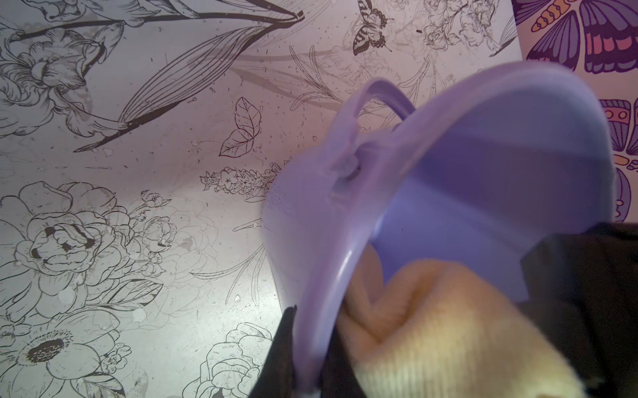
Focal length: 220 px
Point (68,95) has a depth from the camera of 19.4cm.
In this photo, of point (232,236) and point (418,121), the more distant one is point (232,236).
Of point (173,306) and point (311,55), the one in front from the camera's view is point (173,306).
The camera sees point (195,190) at a depth of 22.8cm.
The distance between the lens and point (368,57) is 31.0cm.
A straight line from point (173,306) to point (418,121) would be 25.6cm long.
